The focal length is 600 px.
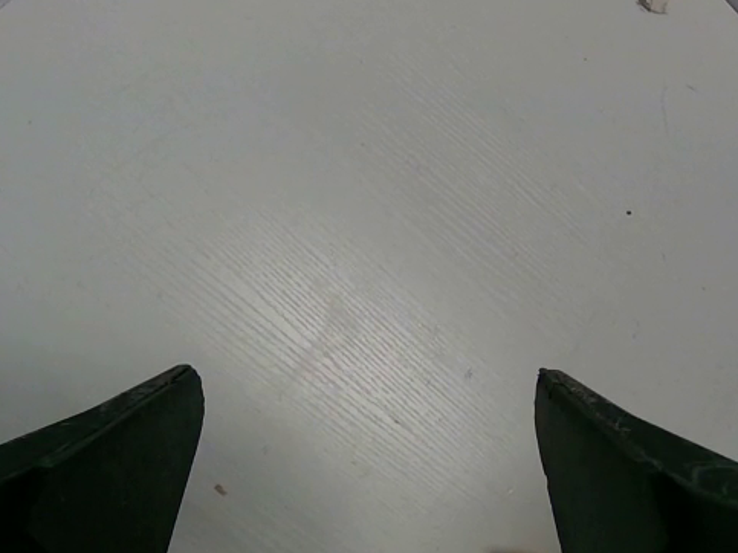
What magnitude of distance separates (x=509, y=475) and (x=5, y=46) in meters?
0.36

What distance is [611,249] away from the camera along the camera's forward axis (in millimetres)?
388

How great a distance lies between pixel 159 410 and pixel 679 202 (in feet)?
1.29

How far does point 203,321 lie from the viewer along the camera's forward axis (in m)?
0.32

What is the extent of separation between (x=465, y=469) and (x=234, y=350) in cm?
14.7

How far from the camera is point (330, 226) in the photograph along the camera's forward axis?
13.58 inches

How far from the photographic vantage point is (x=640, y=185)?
403 millimetres

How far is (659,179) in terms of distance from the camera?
0.41 metres

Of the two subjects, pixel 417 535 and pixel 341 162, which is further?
pixel 341 162

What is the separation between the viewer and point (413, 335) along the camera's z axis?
345 millimetres

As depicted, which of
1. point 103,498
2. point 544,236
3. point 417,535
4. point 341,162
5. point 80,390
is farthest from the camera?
point 544,236

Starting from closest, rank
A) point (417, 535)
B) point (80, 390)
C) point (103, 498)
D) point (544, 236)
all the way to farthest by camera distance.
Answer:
1. point (103, 498)
2. point (80, 390)
3. point (417, 535)
4. point (544, 236)

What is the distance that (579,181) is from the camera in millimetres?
391

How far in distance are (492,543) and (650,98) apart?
0.32 m

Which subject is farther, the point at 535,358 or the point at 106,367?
the point at 535,358

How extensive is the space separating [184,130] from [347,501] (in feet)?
0.72

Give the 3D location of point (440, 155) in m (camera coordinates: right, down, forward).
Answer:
(0.044, -0.074, 0.370)

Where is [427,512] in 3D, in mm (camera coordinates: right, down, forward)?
(33, 133, 329)

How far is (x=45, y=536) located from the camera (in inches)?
3.19

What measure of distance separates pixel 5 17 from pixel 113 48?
2.10 inches

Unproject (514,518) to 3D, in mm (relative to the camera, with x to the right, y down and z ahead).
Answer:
(85, 142, 340)

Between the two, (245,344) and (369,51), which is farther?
(369,51)

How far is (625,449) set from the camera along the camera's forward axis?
0.09 metres
